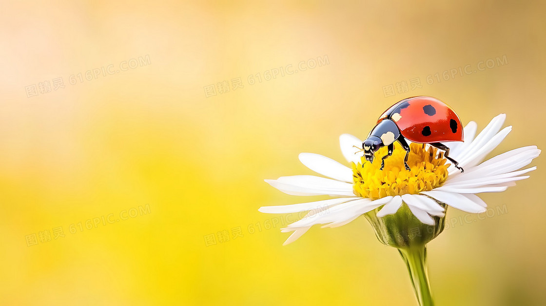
<question>Tell me how far into the scene point [434, 160] sits, measured from the camera. [cm] Just the number.</question>
<answer>4.7</answer>
<question>Quick one: depth of the daisy flower in cm? Just the number.</question>
<answer>4.4</answer>
<question>what depth is point [384, 173] at
[cm] Just the number.</question>
<answer>4.5</answer>
